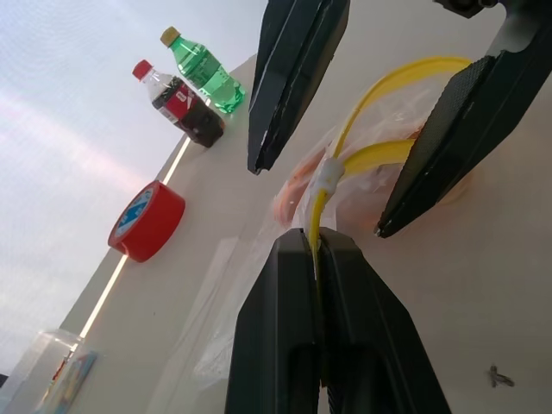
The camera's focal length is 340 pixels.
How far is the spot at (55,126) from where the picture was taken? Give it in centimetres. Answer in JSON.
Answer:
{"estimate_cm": 69.1}
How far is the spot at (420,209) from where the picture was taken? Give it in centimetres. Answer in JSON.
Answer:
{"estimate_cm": 9.2}
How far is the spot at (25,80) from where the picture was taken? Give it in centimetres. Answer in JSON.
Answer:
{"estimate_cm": 65.9}
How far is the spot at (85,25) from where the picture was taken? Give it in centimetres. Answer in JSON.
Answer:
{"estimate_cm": 73.6}
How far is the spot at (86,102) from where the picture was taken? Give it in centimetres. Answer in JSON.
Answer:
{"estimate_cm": 73.2}
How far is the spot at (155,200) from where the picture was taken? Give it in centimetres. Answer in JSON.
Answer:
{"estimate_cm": 44.4}
